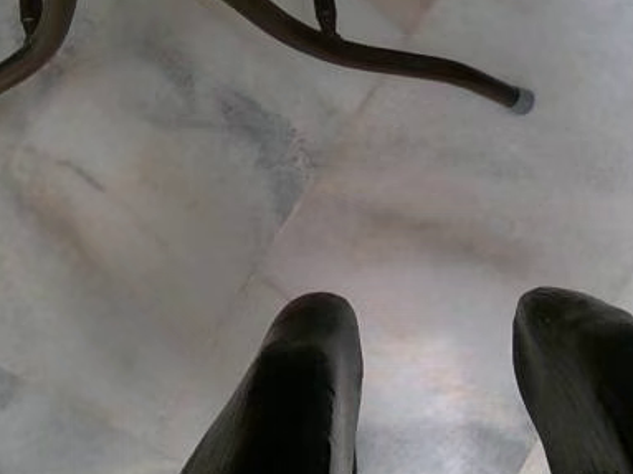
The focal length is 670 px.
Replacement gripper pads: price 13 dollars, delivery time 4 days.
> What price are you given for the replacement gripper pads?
13 dollars
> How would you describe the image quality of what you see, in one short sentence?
The image is somewhat soft and grainy, with a patch of glare on the floor.
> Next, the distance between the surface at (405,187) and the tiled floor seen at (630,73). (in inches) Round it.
11 inches.
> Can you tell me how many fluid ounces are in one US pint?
16 US fluid ounces
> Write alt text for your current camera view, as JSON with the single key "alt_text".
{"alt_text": "Two gripper fingers above a marbled tiled floor, with curved furniture legs at the top."}
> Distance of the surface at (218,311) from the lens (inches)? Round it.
26 inches.
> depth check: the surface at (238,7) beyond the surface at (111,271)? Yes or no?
No.
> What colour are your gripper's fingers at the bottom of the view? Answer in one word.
Black
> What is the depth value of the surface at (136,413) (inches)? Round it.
26 inches.
